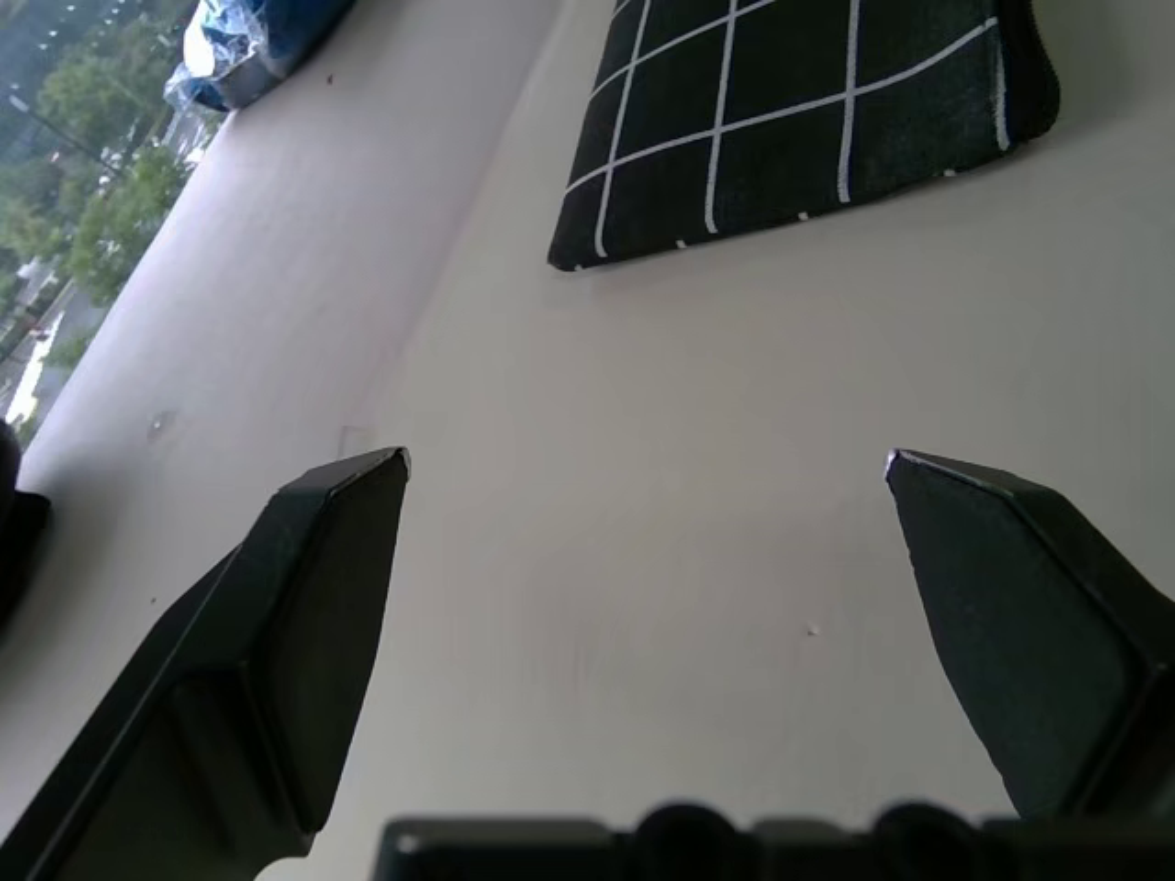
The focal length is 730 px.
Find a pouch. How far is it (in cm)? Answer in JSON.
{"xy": [808, 111], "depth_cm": 18.9}
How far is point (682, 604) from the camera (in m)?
0.159
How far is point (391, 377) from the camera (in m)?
0.265
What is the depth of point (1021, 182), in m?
0.153
